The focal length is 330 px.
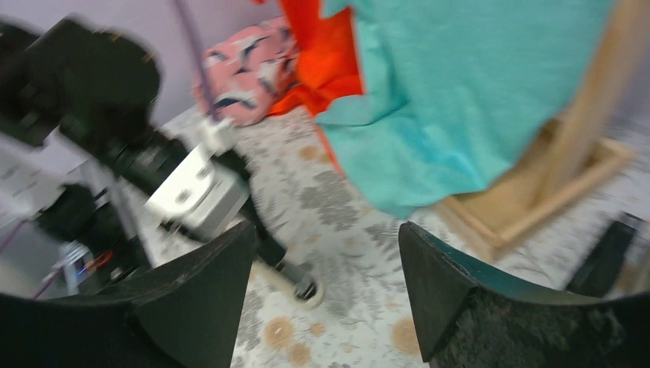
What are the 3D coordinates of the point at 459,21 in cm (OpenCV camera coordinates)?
(15.5, -19.7, 38.9)

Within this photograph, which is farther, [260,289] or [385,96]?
[385,96]

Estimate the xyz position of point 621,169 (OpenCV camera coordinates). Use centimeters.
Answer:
(39.4, -2.5, 44.0)

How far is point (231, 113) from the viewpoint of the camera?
70.5cm

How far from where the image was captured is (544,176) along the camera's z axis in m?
0.392

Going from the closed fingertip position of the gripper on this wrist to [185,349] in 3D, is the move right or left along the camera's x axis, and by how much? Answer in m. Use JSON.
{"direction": "left", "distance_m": 0.034}

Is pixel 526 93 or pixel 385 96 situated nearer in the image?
pixel 526 93

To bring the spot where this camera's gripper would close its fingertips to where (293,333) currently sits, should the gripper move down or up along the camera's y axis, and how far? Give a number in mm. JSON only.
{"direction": "down", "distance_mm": 175}

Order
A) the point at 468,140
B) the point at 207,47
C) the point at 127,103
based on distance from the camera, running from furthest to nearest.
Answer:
the point at 207,47
the point at 468,140
the point at 127,103

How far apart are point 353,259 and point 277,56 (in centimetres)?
49.5

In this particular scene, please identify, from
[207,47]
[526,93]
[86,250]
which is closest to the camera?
[526,93]

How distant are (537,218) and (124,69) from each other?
44.3cm

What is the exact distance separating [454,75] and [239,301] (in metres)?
0.423

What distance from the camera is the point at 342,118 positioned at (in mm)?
589

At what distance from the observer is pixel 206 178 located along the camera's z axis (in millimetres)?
212

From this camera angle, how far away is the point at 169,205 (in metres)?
0.206

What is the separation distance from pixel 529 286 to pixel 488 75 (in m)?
0.394

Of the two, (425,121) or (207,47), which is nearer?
(425,121)

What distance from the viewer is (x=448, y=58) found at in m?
0.431

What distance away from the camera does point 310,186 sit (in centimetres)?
58.5

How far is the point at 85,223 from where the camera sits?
54.5 cm

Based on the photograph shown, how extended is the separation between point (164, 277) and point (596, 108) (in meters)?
0.382

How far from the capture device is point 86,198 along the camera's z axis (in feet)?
1.762

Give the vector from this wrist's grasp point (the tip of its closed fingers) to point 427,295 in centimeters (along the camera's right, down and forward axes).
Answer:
(3.3, 1.7, -4.1)

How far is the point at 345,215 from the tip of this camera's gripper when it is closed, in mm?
384

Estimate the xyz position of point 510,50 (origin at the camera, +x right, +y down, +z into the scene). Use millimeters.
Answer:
(204, -153, 366)

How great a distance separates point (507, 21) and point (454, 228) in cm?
26.0
